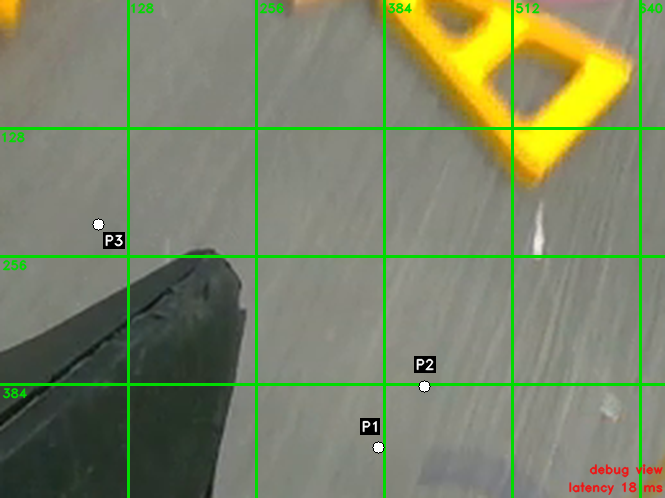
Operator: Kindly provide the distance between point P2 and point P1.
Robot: 1.3 inches
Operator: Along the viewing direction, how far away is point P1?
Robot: 17.3 inches
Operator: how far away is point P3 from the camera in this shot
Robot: 18.4 inches
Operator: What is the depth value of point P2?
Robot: 18.0 inches
